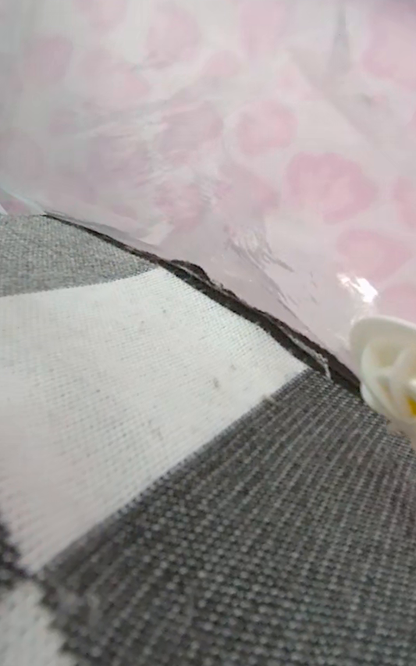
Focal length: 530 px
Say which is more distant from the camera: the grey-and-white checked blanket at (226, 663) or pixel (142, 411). Farther: pixel (142, 411)
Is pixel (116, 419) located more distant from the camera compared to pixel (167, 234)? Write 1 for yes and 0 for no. 0
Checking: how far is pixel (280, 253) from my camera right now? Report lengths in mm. Maybe 556 mm.
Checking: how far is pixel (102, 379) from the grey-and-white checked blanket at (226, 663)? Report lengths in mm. 70 mm
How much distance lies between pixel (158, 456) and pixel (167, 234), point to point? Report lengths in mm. Best guess: 463 mm.
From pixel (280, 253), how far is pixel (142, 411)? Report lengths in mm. About 436 mm apart.
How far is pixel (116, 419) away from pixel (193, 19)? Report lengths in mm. I get 510 mm.
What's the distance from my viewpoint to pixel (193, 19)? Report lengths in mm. 508 mm or so.
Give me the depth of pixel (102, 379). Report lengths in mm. Maybe 146 mm.
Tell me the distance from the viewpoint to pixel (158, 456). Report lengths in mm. 132 mm.
